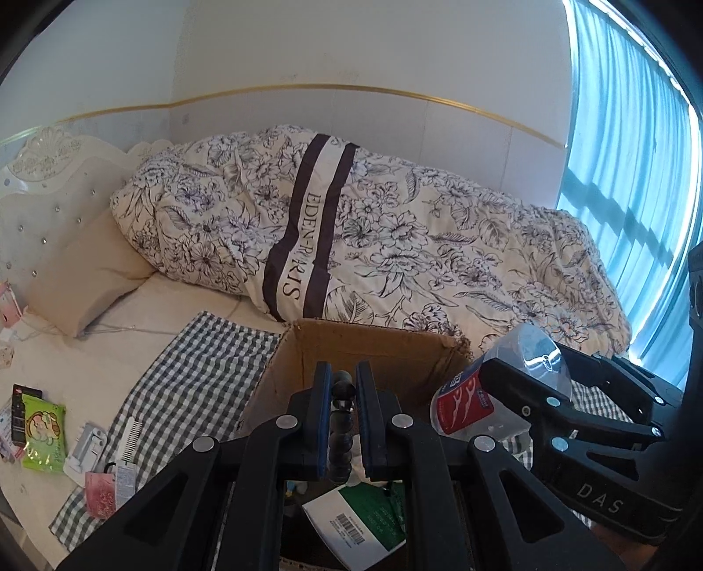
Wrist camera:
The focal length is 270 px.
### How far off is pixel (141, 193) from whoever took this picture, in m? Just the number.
0.53

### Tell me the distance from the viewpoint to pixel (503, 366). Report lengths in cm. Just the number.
11

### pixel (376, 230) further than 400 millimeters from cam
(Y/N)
Y

